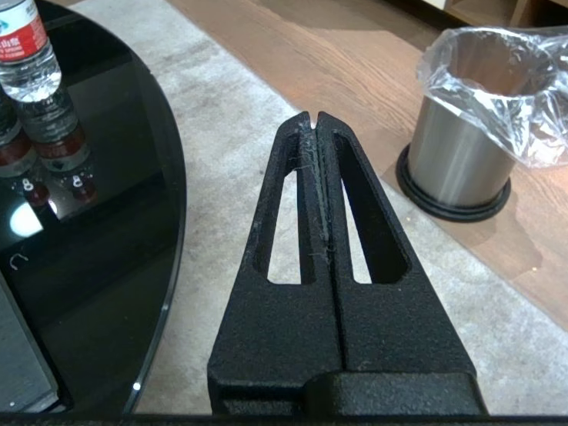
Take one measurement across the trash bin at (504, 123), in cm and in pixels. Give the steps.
True size ≈ 35.1 cm
Opposite edges: (503, 28), (505, 203)
Size in pixels = √((505 − 503)² + (203 − 28)²) = 175 px
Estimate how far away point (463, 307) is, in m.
0.878
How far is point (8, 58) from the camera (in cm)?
51.1
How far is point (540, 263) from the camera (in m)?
0.935
